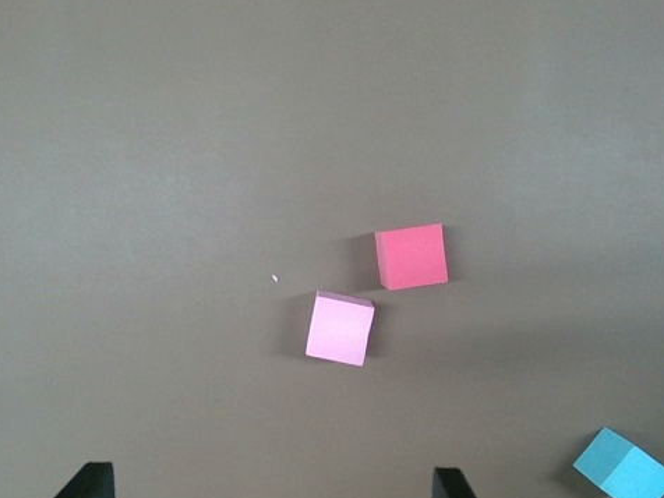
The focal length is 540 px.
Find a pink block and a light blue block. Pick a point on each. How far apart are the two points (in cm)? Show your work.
Pink block: at (342, 318), depth ≈ 55.3 cm
Light blue block: at (613, 462), depth ≈ 57.8 cm
Offset in the image plane ≈ 33.3 cm
Depth offset = 57.8 - 55.3 = 2.5 cm
Distance = √(offset in the image plane² + depth offset²) = √(33.3² + 2.5²) = 33.4 cm
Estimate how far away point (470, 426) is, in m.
0.62
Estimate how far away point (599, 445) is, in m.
0.61
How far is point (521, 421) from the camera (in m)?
0.62
